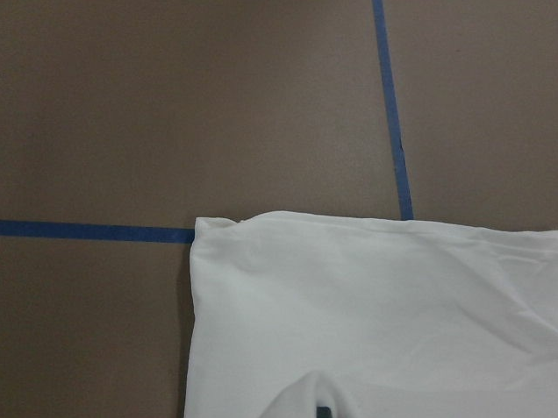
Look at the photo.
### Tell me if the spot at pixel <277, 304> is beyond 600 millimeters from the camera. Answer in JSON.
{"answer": false}

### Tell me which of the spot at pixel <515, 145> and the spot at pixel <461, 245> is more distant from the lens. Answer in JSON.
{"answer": "spot at pixel <515, 145>"}

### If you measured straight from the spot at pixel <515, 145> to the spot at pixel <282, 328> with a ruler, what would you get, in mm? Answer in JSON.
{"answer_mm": 254}

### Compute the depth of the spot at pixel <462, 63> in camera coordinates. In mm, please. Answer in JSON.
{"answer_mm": 369}

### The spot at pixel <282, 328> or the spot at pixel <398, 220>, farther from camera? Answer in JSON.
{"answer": "spot at pixel <398, 220>"}

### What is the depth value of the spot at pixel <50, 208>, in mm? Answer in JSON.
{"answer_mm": 262}

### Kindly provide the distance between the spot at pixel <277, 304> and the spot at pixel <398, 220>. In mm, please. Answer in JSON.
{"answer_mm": 112}

